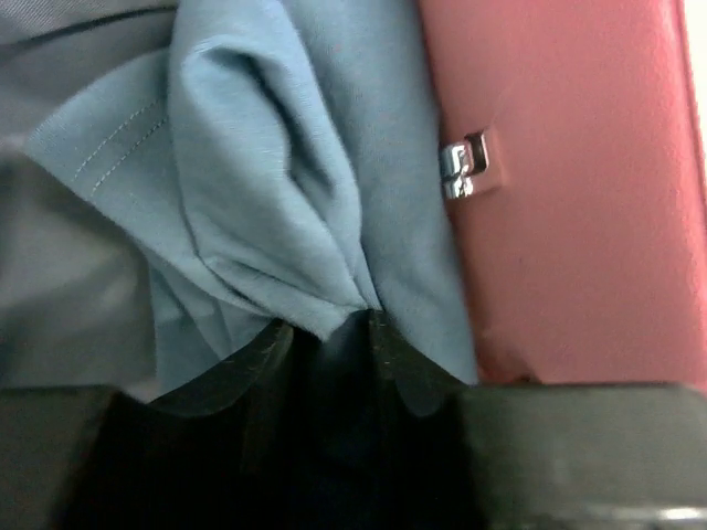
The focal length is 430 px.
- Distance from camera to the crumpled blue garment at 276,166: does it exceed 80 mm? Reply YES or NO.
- YES.
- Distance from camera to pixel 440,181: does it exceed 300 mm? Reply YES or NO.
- NO.
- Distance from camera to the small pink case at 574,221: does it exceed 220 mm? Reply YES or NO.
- NO.
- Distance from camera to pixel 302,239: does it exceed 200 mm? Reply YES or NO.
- NO.
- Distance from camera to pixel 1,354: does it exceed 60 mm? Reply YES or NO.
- YES.
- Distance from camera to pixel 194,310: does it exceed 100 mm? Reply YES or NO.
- YES.
